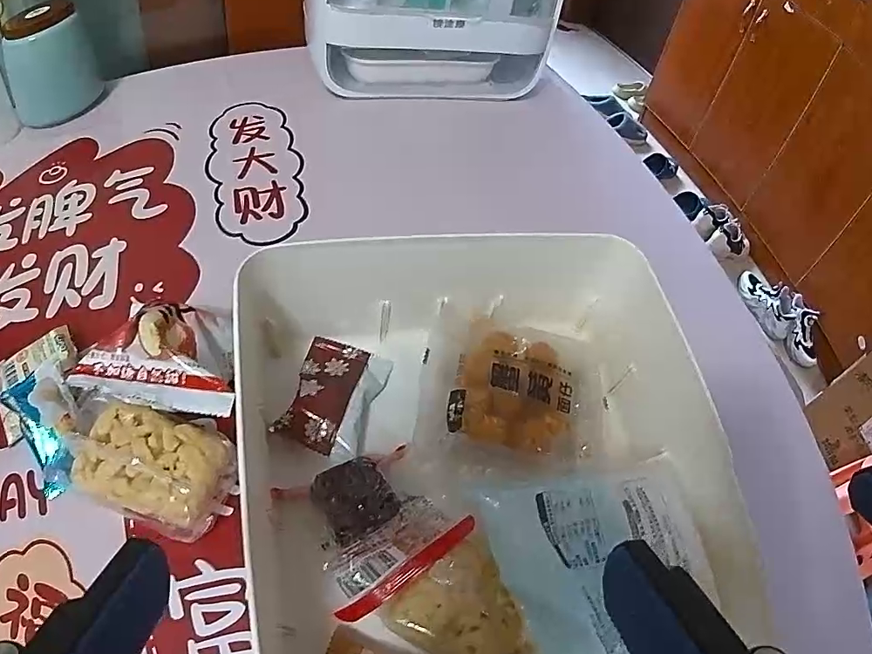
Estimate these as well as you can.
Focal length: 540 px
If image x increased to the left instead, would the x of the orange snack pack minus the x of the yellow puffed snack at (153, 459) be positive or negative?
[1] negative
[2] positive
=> 1
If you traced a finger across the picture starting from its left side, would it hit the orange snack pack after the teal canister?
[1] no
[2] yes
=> 2
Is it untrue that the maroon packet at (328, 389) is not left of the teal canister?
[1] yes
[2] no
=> 2
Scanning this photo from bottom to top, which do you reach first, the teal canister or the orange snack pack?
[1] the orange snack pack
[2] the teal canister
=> 1
